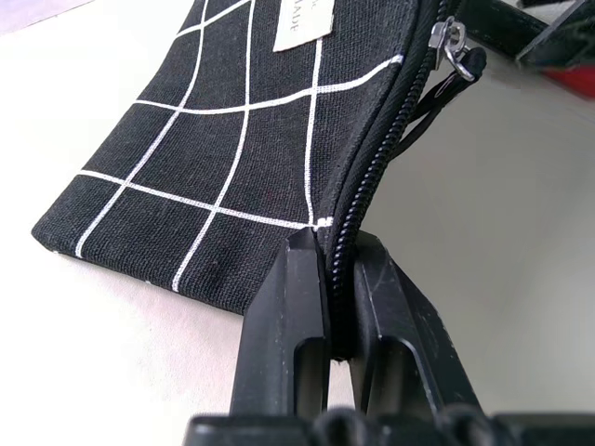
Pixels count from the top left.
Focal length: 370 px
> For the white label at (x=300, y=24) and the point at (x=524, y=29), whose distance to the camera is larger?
The point at (x=524, y=29)
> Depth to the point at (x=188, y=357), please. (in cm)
11.5 cm
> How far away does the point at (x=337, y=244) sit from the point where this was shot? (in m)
0.074 m
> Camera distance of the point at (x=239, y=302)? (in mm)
114 mm
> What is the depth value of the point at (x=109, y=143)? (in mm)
147 mm
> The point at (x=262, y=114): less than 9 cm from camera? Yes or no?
No
